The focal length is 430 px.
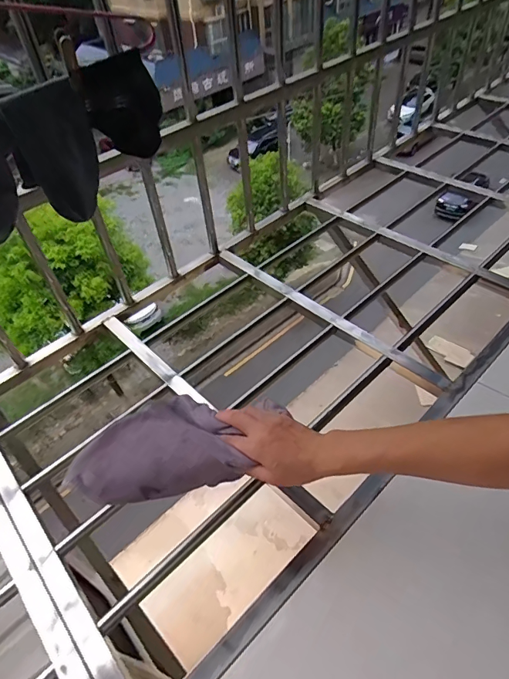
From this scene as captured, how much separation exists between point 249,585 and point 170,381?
109.6 centimetres

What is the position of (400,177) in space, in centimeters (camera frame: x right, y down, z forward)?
(38.0, -42.1, 112.0)

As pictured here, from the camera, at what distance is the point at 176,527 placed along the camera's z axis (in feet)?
5.290

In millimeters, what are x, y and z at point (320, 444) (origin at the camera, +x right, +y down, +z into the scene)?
(68, 108, 444)

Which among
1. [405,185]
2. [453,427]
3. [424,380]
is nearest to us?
[453,427]

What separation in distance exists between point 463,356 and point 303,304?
151.2 cm

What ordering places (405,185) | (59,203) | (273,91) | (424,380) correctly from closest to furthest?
(59,203)
(424,380)
(273,91)
(405,185)

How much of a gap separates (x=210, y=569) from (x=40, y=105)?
149.5cm

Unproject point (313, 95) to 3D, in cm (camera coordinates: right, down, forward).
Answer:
(12.5, -52.0, 91.4)

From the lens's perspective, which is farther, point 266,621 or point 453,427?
point 266,621

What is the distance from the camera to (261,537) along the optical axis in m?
1.578

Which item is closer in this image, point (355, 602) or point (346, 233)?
point (355, 602)

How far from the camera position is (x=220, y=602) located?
1439mm

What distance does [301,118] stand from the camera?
0.976 m

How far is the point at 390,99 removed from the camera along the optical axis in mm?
1170

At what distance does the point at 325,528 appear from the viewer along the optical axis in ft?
1.735

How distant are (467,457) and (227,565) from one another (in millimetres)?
1371

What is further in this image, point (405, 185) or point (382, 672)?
point (405, 185)

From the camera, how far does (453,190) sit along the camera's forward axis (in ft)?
3.406

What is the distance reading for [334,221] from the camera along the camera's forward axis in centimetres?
100.8

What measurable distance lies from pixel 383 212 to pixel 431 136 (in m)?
0.271

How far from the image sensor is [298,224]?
3.468 feet

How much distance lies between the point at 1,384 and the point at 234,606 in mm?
1127
